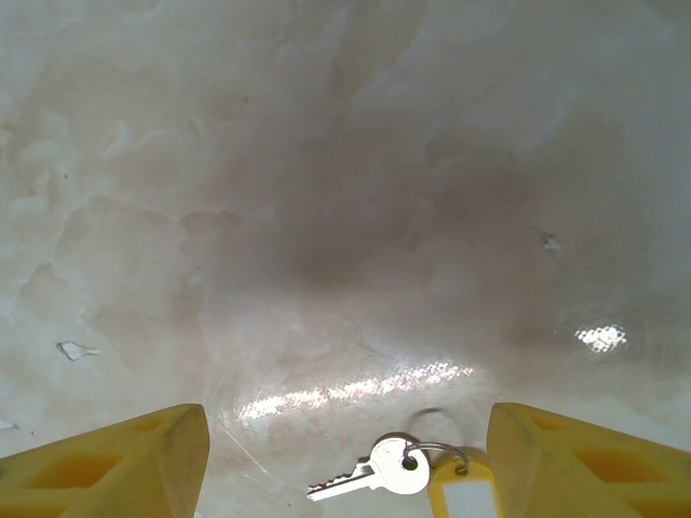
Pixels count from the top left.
What is the depth value of the tabletop at x=325, y=216?
1) 2.6 inches
2) 4.5 inches
2)
How distant is the tabletop at x=325, y=216 from the yellow-tagged silver key at x=373, y=475?
1) 5.4 inches
2) 3.2 inches
2)
Tell me the distance from the camera to point x=673, y=428.
1) 7.8 inches
2) 4.3 inches
3) 25.8 inches
4) 14.2 inches
2)
Is point x=160, y=441 out past 2 inches from the camera?
1) No
2) Yes
2)
depth from camera for the yellow-tagged silver key at x=373, y=475
1) 9.7 inches
2) 5.1 inches
3) 1.4 inches
4) 2.7 inches
2)
